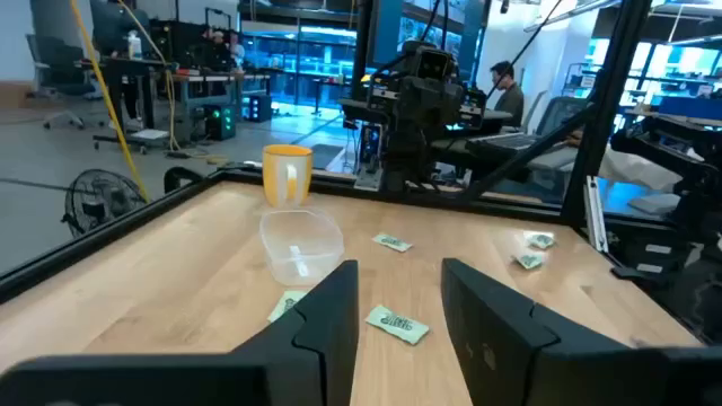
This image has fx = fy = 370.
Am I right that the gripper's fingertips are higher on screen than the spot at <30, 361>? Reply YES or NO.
YES
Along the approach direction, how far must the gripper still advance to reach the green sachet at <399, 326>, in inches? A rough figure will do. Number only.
8
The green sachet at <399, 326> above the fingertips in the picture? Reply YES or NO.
NO
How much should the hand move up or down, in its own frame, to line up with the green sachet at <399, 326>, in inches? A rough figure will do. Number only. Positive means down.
7
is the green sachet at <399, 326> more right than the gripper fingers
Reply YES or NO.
YES
